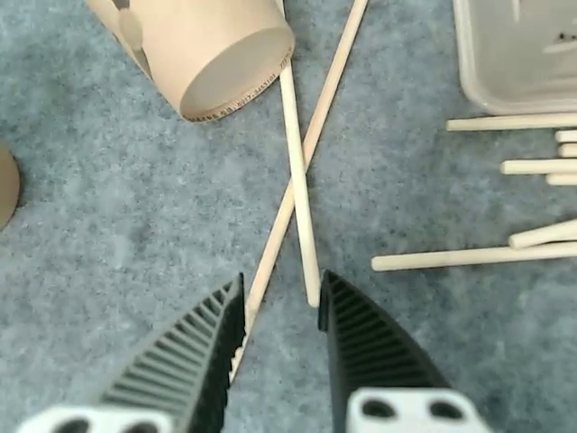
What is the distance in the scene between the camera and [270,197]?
0.173 metres

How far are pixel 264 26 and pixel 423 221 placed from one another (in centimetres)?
9.6

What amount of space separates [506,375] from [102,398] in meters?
0.145

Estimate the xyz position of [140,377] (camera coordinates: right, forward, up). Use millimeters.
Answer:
(-30, 84, -32)

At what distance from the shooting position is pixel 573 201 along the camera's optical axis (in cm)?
16.1

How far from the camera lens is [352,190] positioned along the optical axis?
6.73 inches

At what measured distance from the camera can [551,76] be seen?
6.10 inches

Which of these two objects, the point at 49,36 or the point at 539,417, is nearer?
the point at 539,417

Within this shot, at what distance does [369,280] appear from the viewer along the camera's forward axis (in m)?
0.165

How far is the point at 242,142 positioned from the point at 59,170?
8.2 centimetres

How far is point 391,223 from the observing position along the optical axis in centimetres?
16.8

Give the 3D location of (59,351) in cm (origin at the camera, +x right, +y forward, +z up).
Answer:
(-9.5, 17.1, -5.6)

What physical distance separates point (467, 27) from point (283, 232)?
0.383ft

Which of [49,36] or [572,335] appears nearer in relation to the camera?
[572,335]

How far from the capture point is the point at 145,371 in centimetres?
8.5

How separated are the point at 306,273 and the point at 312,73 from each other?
87 millimetres

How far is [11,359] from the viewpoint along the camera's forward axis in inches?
6.79

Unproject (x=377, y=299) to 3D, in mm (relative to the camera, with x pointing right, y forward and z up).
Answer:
(36, 164, -33)

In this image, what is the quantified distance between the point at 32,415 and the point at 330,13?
214mm

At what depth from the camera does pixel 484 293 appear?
6.32 inches
